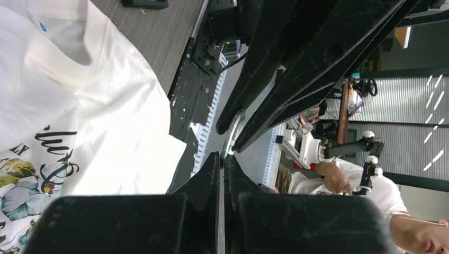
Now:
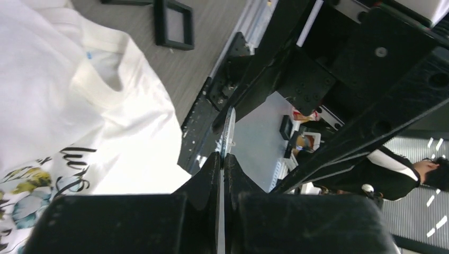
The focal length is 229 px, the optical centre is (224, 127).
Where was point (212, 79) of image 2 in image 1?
[194, 39]
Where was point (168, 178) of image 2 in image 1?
[165, 151]
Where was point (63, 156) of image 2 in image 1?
[41, 143]
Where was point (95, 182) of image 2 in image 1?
[84, 164]
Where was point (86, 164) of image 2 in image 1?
[68, 148]
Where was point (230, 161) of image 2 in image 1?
on the gripper
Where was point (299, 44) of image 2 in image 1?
out of view
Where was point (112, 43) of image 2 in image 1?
[69, 9]
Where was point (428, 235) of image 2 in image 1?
[424, 169]
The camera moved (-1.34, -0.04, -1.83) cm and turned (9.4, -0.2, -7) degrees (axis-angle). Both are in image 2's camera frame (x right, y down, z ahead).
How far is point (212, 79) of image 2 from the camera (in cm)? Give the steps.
In image 1: (194, 39)
Lens distortion: small
Corrected for the turn = (194, 39) rotated by (-9.4, 0.2, 7) degrees = (204, 77)
Shift in x = 204 - 212 = -8 px, too small to triangulate
Depth by eye ≈ 48.0 cm
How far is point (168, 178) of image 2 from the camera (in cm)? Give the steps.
In image 1: (165, 151)
Lens distortion: small
Corrected for the turn = (165, 151) rotated by (-9.4, 0.2, 7) degrees = (159, 182)
Shift in x = 159 - 168 = -9 px, too small to triangulate
Depth by eye ≈ 38.4 cm
